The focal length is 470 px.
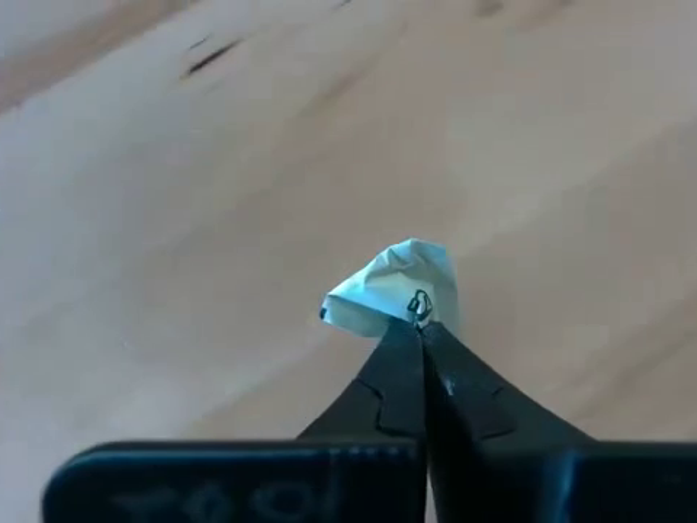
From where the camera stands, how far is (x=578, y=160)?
127 mm

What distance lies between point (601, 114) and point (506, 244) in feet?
0.148

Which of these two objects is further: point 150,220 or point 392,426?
point 150,220

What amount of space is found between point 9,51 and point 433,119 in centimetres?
9.9

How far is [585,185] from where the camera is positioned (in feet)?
0.421

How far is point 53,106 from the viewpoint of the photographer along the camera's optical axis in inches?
4.42

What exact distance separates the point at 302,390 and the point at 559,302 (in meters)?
0.077

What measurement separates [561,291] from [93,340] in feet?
0.414

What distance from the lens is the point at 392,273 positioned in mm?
123

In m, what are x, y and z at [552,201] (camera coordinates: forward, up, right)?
(0.128, 0.017, 0.057)

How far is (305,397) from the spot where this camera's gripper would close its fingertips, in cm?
3.9

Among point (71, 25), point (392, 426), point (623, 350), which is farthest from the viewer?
point (623, 350)

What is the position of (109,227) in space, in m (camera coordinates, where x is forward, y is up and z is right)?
(0.117, 0.008, -0.058)

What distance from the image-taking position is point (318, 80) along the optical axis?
0.117m

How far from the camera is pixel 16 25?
0.359ft

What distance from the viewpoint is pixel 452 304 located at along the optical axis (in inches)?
5.04

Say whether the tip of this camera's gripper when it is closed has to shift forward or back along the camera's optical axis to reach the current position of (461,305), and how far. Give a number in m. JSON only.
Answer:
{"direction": "forward", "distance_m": 0.021}

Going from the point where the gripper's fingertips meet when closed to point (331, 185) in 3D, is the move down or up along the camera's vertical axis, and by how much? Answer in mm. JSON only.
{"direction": "up", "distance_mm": 40}

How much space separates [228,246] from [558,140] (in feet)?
0.304

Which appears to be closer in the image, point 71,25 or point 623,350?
point 71,25

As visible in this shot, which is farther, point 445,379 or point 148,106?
point 148,106

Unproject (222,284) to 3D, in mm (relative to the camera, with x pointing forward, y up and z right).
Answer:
(122, -6, -32)

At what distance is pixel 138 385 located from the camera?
12.4 cm

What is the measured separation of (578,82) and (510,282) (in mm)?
58

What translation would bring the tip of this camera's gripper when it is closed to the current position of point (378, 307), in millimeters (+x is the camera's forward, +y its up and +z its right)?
(12, 8, -10)

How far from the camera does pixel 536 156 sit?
126mm

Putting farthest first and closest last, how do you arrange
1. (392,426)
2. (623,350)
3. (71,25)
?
(623,350)
(71,25)
(392,426)
